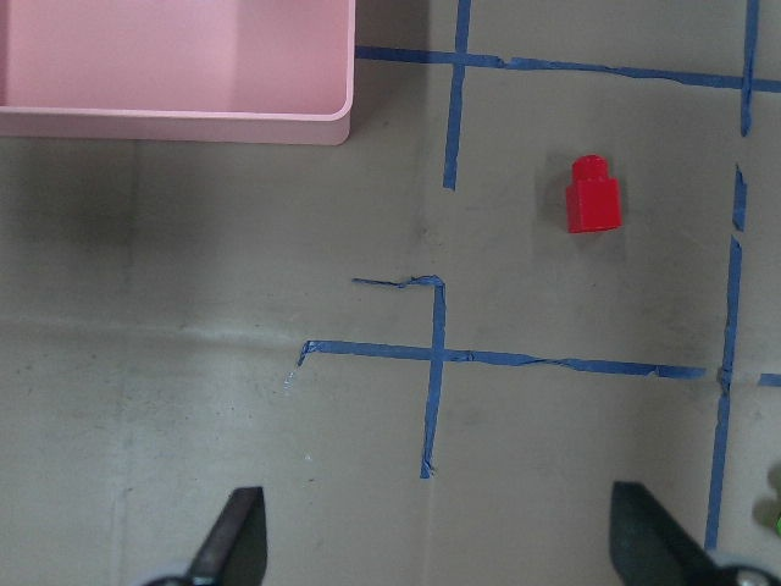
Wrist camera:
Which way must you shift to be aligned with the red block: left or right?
Right.

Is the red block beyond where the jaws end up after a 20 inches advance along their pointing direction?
No.

